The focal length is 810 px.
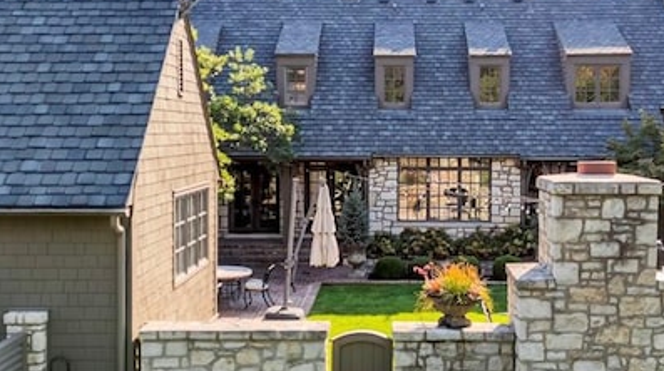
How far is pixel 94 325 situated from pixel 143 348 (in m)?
0.64

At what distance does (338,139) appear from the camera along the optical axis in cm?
2034

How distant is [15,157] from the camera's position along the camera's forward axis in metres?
8.93

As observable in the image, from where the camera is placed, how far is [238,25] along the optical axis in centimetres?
2286

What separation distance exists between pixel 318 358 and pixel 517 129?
43.7 ft

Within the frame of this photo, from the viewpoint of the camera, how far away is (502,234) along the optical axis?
19.4 metres

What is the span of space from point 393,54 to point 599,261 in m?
13.8

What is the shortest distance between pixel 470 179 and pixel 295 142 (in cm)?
457

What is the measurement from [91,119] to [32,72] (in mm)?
1130

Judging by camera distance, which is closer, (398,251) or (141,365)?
(141,365)

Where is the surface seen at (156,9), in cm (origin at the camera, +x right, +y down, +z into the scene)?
(-216, -218, 1006)

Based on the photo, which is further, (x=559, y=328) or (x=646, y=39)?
(x=646, y=39)

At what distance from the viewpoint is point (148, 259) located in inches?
369

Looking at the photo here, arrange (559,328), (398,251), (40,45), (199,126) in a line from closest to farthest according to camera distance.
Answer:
(559,328)
(40,45)
(199,126)
(398,251)

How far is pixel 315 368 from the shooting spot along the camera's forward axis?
27.4 feet

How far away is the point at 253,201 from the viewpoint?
829 inches

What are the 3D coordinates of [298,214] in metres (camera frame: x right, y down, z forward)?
(-0.82, 0.72, 20.11)

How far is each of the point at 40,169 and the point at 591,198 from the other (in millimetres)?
5727

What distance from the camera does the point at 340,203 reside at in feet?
68.3

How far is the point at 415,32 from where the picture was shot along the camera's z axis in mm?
22537

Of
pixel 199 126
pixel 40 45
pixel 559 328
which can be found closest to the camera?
pixel 559 328

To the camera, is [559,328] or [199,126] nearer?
[559,328]

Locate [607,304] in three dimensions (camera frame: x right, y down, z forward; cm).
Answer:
(274, 119, 787)
